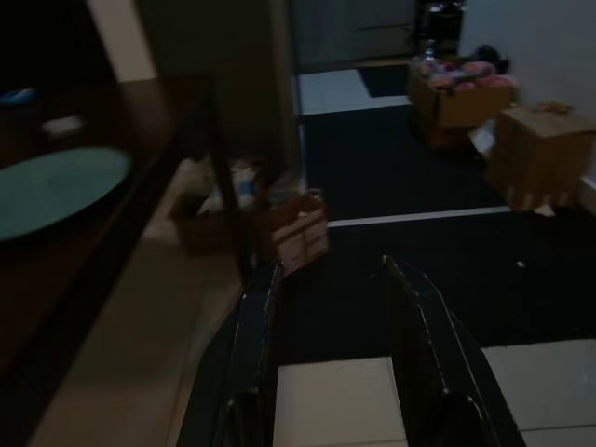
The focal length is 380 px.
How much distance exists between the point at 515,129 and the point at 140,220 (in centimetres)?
135.3

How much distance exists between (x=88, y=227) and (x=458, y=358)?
16.72 inches

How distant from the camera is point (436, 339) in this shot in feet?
0.238

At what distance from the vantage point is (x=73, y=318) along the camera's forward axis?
13.13 inches

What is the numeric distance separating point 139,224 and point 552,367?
0.978m

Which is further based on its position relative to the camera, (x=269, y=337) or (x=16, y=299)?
(x=16, y=299)

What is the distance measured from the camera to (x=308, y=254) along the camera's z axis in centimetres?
128.4

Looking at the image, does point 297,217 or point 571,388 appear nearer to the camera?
point 571,388

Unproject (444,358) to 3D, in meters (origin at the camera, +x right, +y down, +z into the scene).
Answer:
(0.026, 0.025, 0.069)

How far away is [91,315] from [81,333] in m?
0.022

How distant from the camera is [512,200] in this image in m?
1.432

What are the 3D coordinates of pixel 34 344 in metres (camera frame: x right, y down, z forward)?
(-0.203, 0.093, 0.289)

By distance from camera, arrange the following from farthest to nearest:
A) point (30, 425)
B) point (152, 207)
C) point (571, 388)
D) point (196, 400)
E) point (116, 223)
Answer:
point (571, 388), point (152, 207), point (116, 223), point (30, 425), point (196, 400)

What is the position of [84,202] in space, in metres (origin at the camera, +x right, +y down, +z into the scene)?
(-0.253, -0.022, 0.442)

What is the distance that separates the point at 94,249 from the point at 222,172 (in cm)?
63.5

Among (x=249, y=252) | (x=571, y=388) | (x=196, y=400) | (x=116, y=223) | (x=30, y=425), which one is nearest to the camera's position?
(x=196, y=400)

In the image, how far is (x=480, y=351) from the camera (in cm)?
7.5

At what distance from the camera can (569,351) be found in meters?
0.943

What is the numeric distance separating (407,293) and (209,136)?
2.995ft

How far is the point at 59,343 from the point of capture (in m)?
0.314

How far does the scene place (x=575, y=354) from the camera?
93.6 cm

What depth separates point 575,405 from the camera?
847 millimetres

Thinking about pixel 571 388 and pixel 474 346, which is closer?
pixel 474 346
